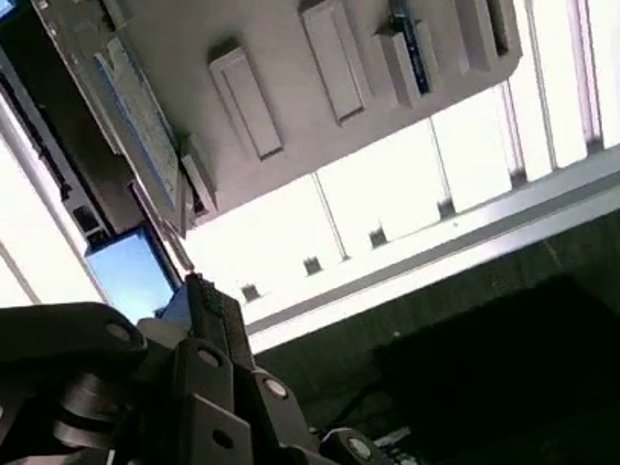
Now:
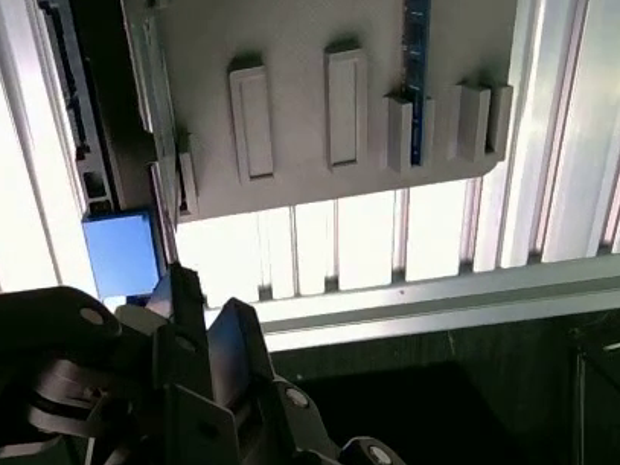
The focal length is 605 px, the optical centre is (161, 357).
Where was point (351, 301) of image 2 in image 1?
[403, 249]
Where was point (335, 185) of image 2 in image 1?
[350, 138]
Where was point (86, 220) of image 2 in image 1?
[88, 253]
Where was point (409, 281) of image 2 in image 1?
[459, 211]
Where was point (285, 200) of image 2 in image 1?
[303, 169]
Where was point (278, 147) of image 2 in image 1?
[279, 120]
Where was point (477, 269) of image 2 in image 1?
[532, 177]
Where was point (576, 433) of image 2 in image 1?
out of view
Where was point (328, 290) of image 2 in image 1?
[376, 245]
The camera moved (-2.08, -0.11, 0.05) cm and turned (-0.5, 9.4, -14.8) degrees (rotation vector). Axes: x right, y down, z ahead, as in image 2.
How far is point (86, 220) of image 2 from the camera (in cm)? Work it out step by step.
Match in image 1: (88, 253)
Lens distortion: small
With the camera's turn undone = (88, 253) rotated by (0.5, -9.4, 14.8) degrees = (16, 216)
Disparity in x = 16 - 86 = -70 px
Pixels from centre = 16 - 161 = -145 px
Depth = (focal length · move right - pixels from centre · move ahead) / disparity = (605 · (-2.08) - (-145) · 0.05) / (-70) = (-1258.4 - (-7.25)) / (-70) = -1251.15 / (-70) = 17.9 cm
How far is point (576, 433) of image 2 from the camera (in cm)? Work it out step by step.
Match in image 1: out of view, so can't triangulate
Depth ≈ 124.9 cm
